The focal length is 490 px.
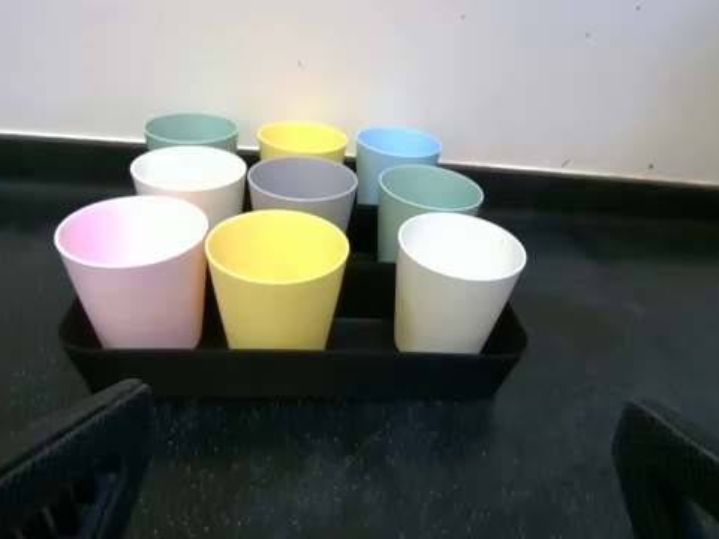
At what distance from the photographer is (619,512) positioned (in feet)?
0.825

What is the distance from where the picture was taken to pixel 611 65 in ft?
1.542

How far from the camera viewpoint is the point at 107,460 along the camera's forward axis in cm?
8.2

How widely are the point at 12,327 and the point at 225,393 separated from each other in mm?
157

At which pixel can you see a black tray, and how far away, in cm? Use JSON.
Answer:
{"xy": [289, 369], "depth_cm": 27.7}

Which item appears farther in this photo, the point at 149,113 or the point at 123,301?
the point at 149,113

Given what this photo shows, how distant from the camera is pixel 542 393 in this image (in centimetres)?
31.5

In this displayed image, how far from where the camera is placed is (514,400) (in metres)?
0.312

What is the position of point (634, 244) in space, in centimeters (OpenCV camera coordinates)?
(30.0, -2.7, 52.8)

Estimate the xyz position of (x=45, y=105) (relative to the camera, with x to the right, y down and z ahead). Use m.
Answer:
(-0.319, -0.167, 0.490)

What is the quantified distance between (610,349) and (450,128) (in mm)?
268

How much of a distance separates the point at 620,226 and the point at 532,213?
0.373 feet

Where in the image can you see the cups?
(291, 277)

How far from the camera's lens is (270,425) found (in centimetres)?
27.7

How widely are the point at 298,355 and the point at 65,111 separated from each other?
406 mm

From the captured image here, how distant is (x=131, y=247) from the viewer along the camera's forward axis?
30.3cm

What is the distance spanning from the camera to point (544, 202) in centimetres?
54.6

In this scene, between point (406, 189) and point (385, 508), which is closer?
point (385, 508)

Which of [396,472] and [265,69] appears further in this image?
[265,69]
